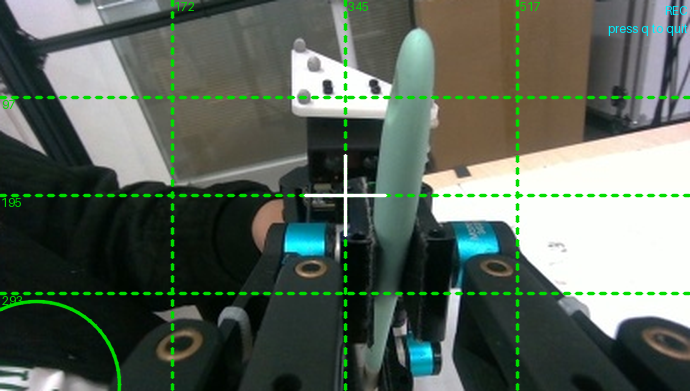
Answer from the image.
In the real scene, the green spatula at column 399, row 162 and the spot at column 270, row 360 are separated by five centimetres, point to point.
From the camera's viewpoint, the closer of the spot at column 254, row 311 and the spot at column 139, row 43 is the spot at column 254, row 311.
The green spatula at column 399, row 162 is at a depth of eight centimetres.
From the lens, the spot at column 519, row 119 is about one hundred seventy-nine centimetres away.
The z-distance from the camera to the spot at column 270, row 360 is five centimetres.
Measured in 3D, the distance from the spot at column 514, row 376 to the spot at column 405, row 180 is four centimetres.
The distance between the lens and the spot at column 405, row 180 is eight centimetres.
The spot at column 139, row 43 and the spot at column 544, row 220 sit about two hundred fifty-two centimetres from each other.
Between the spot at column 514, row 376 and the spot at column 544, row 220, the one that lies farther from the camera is the spot at column 544, row 220.
